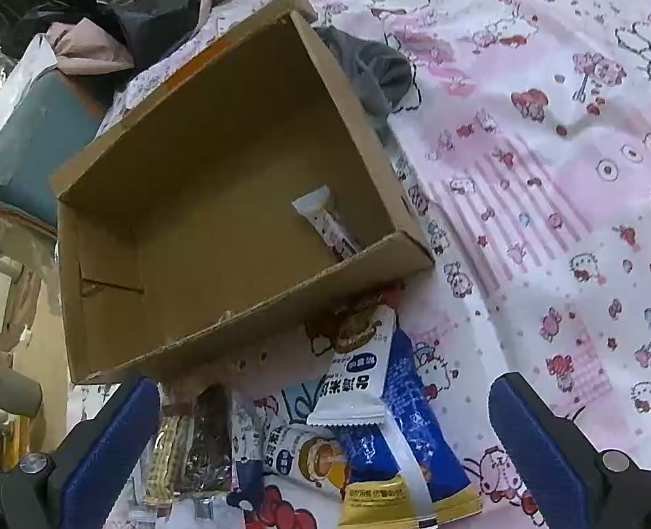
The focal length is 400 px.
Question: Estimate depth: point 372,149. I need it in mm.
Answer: Around 226 mm.

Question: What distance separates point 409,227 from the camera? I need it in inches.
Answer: About 8.1 in.

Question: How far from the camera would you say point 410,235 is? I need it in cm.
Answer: 20.0 cm from the camera.

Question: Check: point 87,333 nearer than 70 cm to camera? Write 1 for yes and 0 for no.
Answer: 1

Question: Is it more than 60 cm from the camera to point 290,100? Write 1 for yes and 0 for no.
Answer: 0

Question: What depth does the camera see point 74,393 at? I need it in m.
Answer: Depth: 0.434 m.

